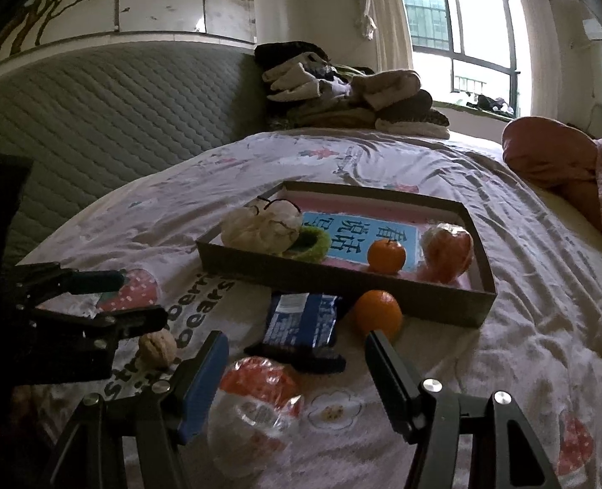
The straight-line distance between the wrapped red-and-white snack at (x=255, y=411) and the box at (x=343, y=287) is 5.2 in.
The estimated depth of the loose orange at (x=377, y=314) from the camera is 6.7 in.
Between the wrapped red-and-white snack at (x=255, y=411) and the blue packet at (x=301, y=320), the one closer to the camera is the wrapped red-and-white snack.
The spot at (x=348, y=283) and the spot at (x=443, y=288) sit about 3.1 in from each other.
